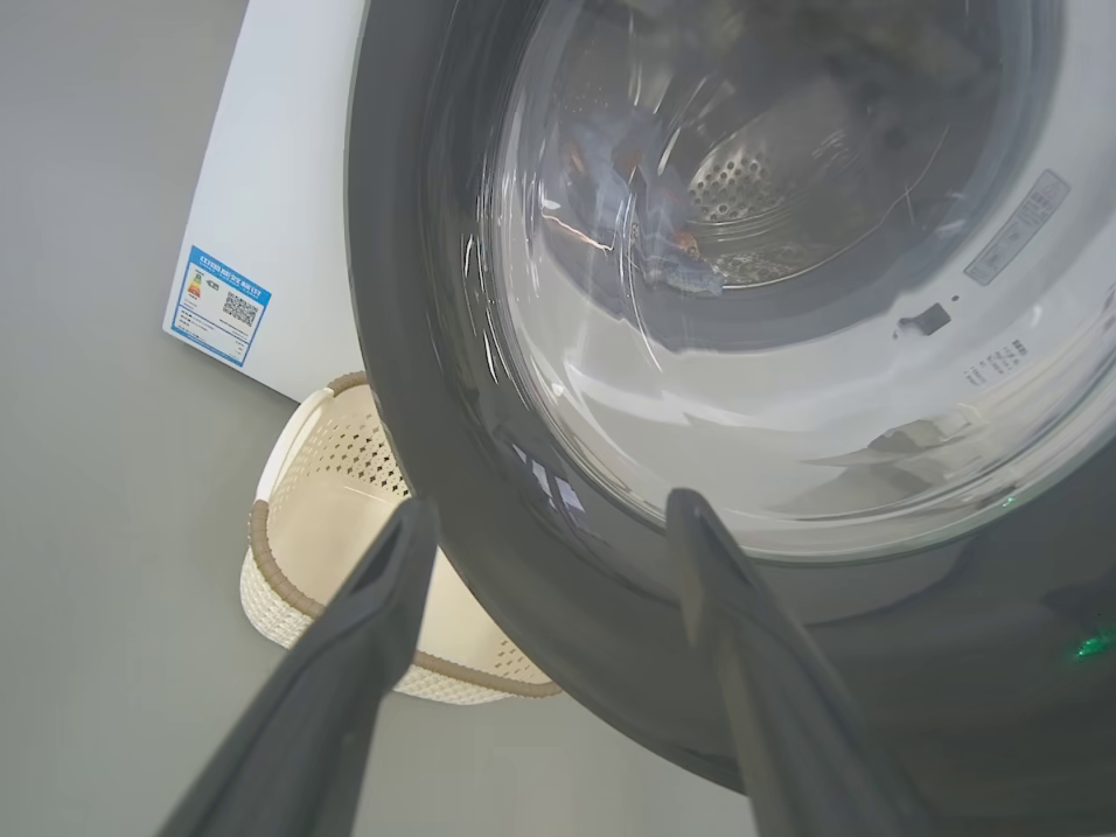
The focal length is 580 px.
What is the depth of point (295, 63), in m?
0.351
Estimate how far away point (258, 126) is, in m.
0.380
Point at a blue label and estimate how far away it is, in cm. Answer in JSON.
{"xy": [218, 306], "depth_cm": 49.7}
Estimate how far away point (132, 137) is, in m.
0.634
